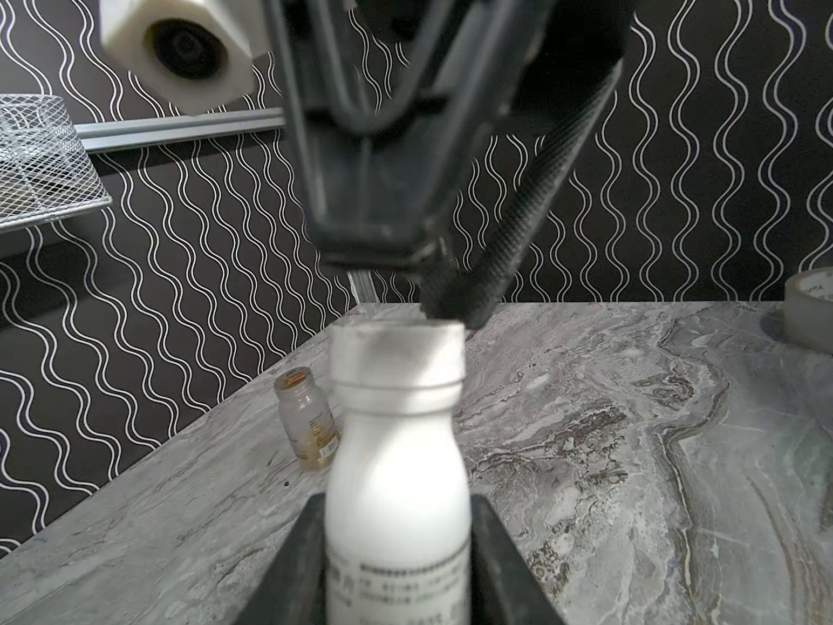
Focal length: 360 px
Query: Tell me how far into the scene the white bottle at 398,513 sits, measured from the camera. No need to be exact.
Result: Approx. 7 centimeters.
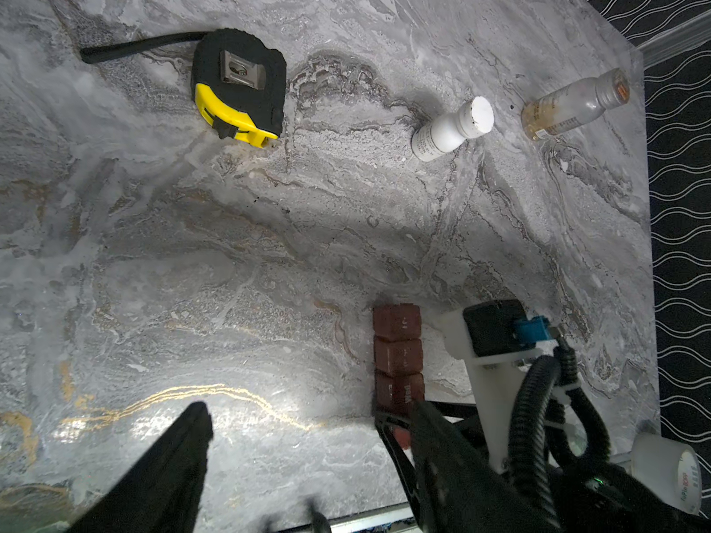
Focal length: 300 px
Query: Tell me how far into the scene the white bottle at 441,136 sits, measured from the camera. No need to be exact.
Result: Approx. 29 centimeters.
